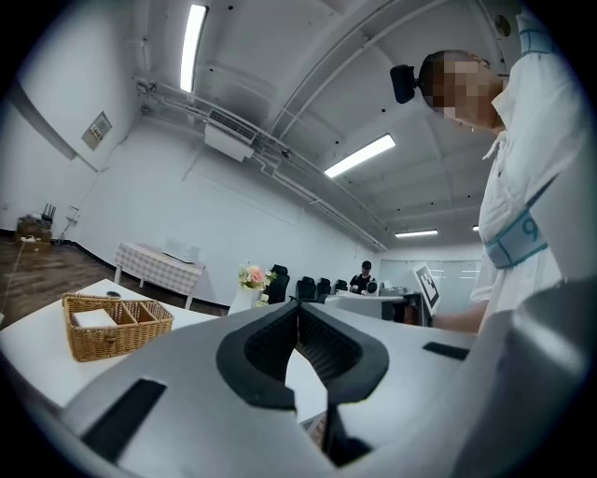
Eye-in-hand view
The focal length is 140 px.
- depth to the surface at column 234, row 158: 2.44 m
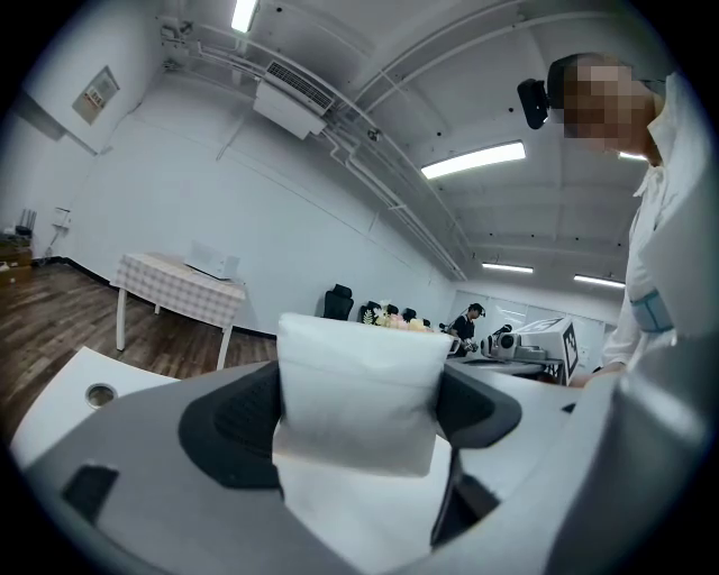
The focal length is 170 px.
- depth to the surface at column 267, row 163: 1.86 m
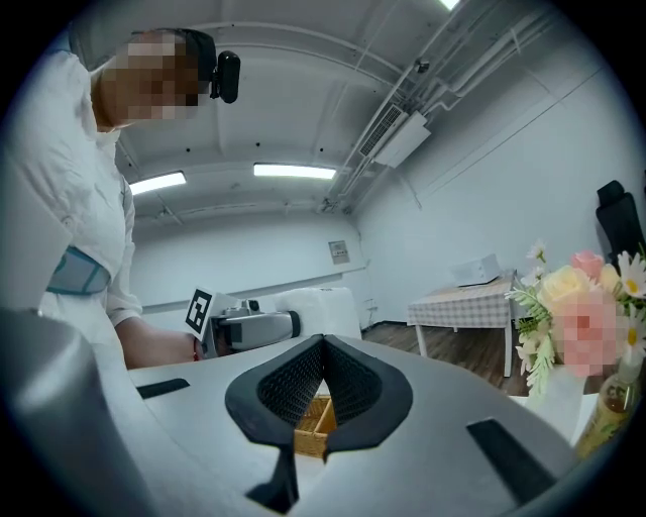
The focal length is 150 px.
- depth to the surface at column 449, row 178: 1.68 m
